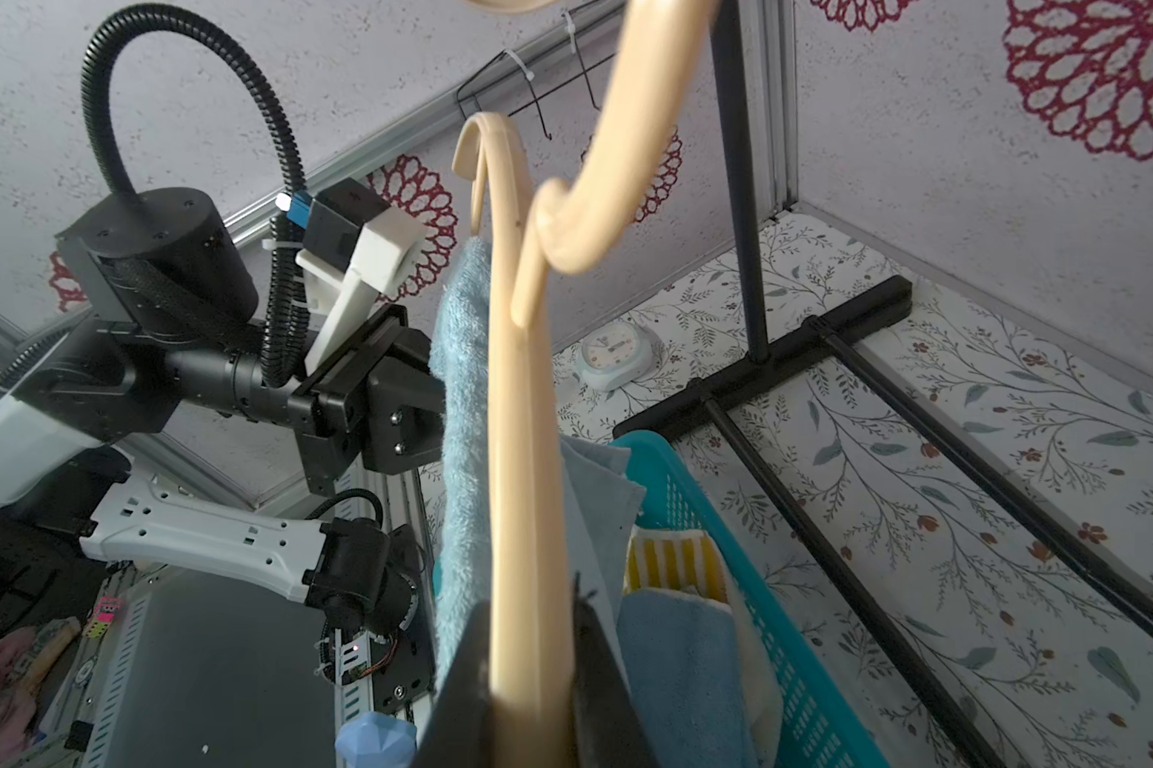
The real width of the small clock is roughly 11.7 centimetres.
In this image, the depth of the small clock is roughly 70.8 centimetres.
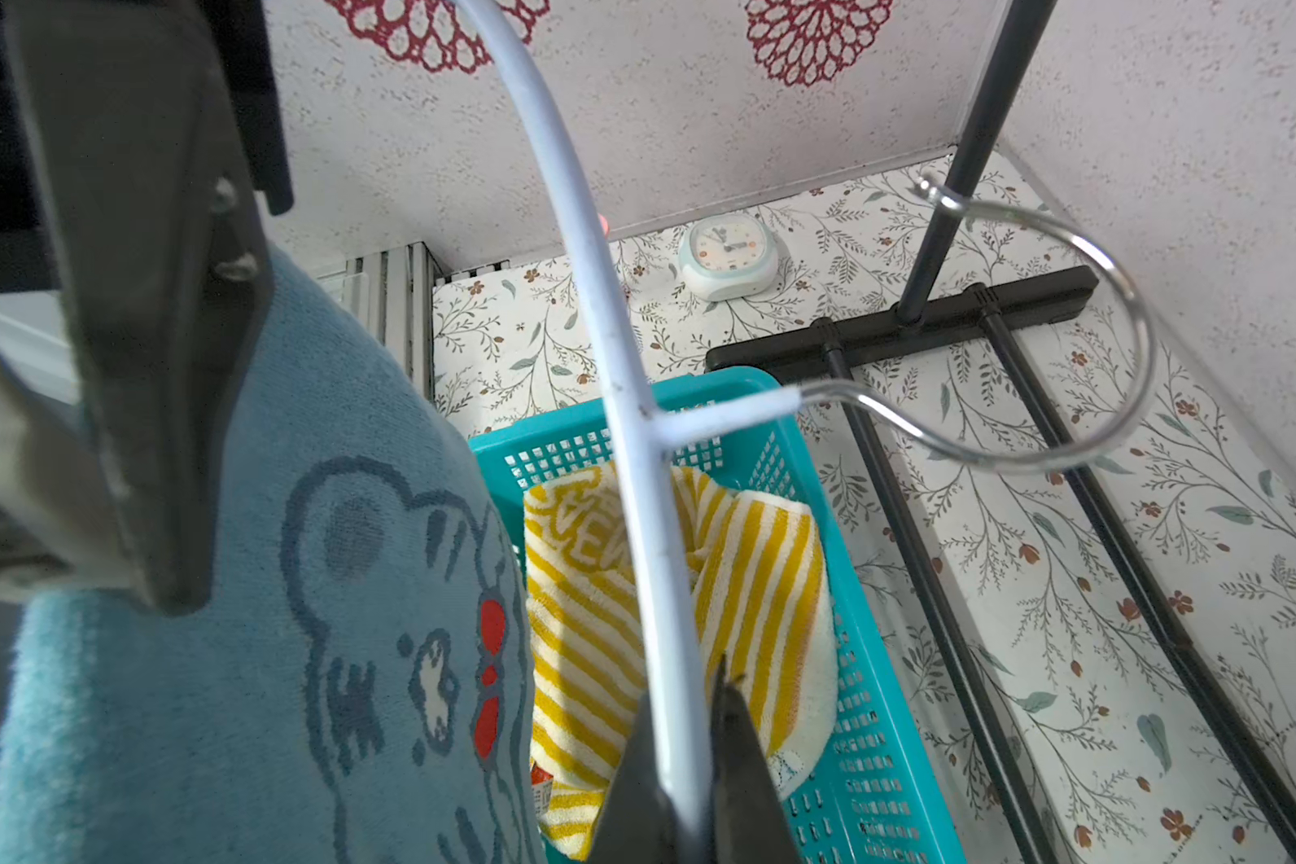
In this image, the depth of the blue towel located at (x=282, y=748) is roughly 9.8 centimetres.
